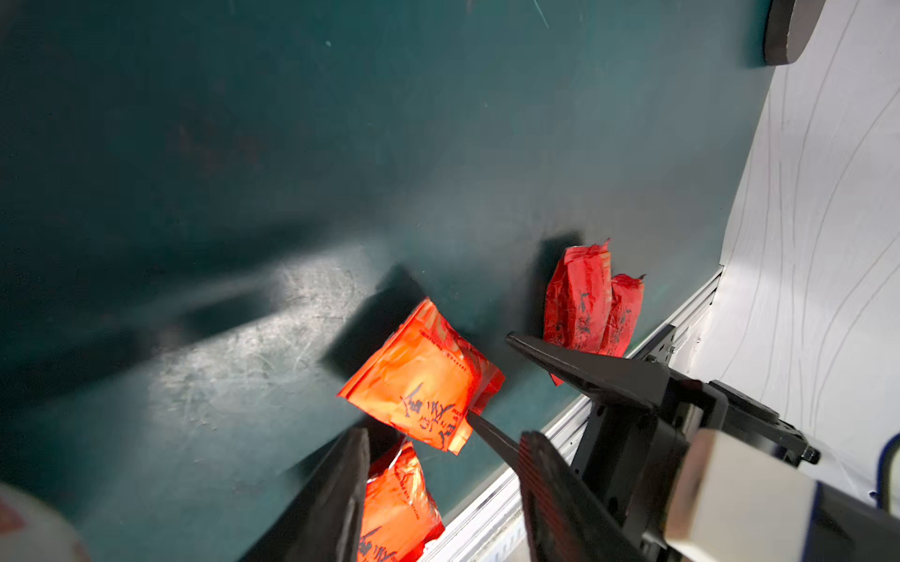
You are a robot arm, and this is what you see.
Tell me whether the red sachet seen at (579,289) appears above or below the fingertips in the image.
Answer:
above
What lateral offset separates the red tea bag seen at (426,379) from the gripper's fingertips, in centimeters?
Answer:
0.9 left
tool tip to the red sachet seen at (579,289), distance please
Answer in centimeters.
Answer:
15.6
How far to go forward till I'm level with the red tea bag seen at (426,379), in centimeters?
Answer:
4.7
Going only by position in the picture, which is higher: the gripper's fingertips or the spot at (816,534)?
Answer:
the gripper's fingertips
